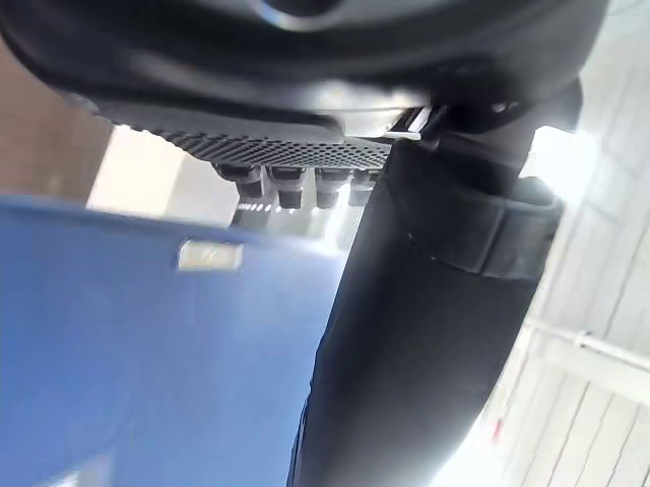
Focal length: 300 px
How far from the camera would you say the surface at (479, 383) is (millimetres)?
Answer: approx. 54 millimetres
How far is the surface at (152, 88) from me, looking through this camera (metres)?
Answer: approx. 0.046 metres
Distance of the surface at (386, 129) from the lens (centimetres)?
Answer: approx. 6.0 centimetres
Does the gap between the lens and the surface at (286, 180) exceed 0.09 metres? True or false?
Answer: true
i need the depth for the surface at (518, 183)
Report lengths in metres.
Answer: approx. 0.048 metres
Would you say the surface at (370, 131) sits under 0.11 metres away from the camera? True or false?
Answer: true
